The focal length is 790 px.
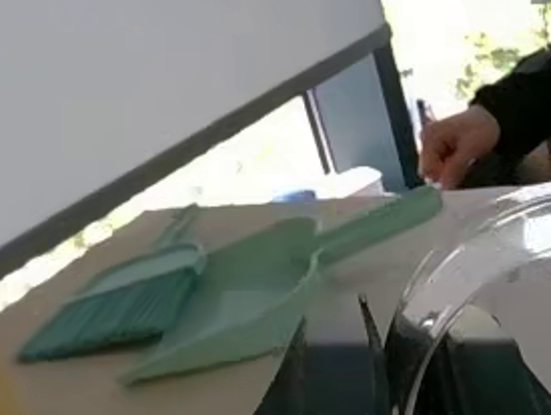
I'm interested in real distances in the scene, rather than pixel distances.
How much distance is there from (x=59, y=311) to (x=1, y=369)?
0.619 ft

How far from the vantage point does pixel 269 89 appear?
1.139m

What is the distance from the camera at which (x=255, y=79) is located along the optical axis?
3.660ft

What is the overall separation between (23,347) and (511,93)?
23.91 inches

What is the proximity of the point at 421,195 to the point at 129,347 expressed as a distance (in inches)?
7.82

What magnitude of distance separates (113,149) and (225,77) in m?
0.223

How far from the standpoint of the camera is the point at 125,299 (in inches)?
20.20

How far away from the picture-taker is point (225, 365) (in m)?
0.426

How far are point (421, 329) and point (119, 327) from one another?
1.365 feet

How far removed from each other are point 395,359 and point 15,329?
0.520 meters

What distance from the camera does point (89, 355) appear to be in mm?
489

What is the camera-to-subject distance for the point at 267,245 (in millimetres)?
520

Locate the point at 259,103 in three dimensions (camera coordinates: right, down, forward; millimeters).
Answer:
(-21, -145, 1122)

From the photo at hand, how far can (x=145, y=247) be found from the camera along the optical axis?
2.013 feet

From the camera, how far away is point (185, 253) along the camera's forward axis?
1.811 ft

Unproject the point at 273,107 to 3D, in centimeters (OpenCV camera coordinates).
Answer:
(-0.1, -14.3, 115.0)

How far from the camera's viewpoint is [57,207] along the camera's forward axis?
33.23 inches

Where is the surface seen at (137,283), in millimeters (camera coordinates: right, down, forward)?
(-91, 51, 528)
